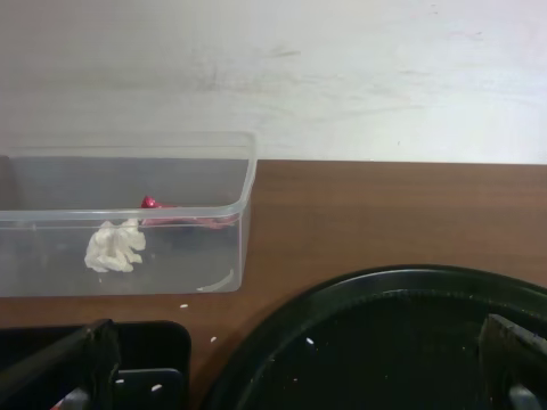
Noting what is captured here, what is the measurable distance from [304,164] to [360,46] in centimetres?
19.7

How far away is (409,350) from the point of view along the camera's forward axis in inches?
11.08

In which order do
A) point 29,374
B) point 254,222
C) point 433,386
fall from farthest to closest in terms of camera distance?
point 254,222 → point 433,386 → point 29,374

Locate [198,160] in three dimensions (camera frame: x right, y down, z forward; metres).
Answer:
(-0.091, -0.055, 0.465)

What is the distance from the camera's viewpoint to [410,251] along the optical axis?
0.396 meters

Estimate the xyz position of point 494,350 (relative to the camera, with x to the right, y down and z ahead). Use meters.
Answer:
(0.053, 0.035, 0.084)

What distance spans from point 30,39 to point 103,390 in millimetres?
634

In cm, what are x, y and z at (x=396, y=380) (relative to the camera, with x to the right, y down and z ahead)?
(8.9, 12.7, 25.9)

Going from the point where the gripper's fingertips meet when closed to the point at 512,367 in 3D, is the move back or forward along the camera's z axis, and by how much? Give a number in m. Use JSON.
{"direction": "back", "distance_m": 0.018}

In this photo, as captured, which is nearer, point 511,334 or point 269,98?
point 511,334

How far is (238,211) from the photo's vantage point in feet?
0.956

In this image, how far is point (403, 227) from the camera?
43.7 centimetres

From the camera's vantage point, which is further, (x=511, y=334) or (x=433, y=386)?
(x=433, y=386)

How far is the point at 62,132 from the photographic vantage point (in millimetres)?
634

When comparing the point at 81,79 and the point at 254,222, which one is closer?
the point at 254,222

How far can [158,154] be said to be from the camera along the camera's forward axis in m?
0.463

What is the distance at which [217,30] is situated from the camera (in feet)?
1.769

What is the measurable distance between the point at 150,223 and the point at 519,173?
1.839ft

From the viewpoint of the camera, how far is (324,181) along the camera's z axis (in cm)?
55.0

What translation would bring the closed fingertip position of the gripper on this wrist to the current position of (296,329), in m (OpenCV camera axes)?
(0.013, 0.068, 0.207)

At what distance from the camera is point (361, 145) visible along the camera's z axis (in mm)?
605

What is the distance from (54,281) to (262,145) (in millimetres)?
371

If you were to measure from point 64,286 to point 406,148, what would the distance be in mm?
511

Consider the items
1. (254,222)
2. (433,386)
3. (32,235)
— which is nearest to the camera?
(433,386)

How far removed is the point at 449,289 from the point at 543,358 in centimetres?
29.5

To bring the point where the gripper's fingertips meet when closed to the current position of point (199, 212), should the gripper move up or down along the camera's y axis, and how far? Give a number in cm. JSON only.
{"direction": "up", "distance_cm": 2.8}

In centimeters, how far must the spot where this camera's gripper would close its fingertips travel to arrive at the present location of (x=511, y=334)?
5.0
